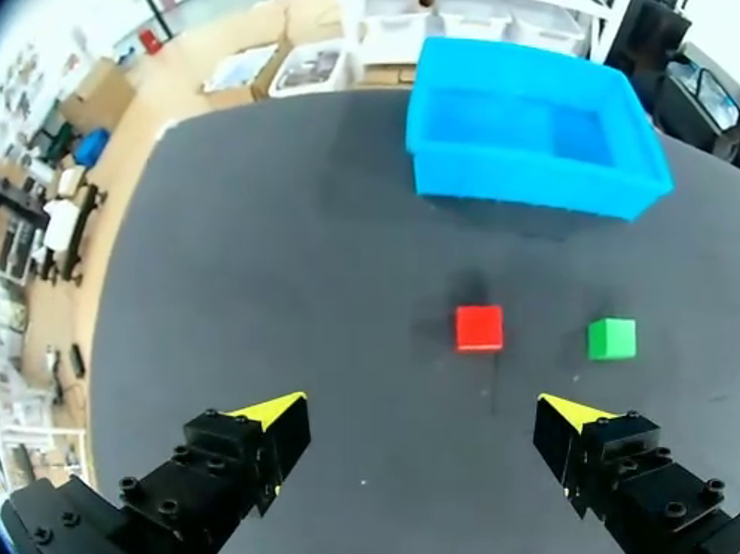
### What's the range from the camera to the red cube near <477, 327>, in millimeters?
201 mm.

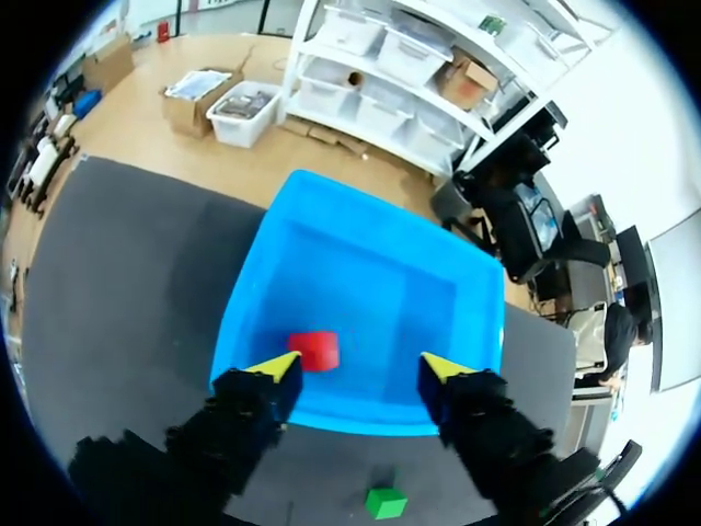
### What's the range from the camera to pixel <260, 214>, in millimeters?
215 mm.

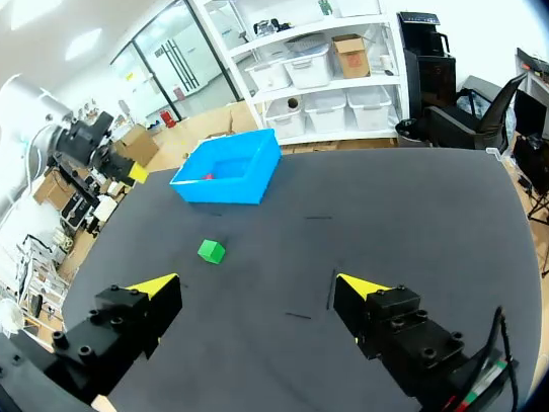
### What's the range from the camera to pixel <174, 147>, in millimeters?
2769 mm.

